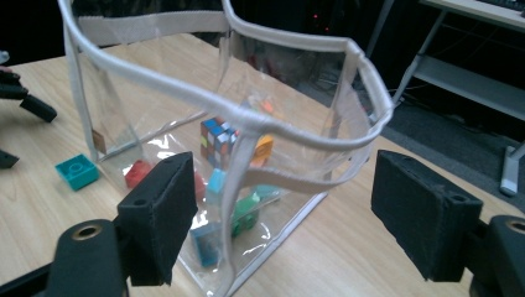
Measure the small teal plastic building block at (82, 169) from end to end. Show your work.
Actual span ≈ 3.6 cm
Endpoints: (64, 178), (94, 164)
Apparent span = √((94 − 64)² + (178 − 164)²) = 33 px
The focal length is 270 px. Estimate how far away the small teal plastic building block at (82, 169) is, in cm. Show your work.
Depth = focal length × actual span ÷ apparent span = 270 × 3.6 ÷ 33 = 29.5 cm
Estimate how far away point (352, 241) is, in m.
0.318
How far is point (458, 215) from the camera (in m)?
0.063
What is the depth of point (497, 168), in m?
1.550
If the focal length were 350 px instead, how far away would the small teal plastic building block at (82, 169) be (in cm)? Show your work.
Depth = focal length × actual span ÷ apparent span = 350 × 3.6 ÷ 33 = 38.2 cm
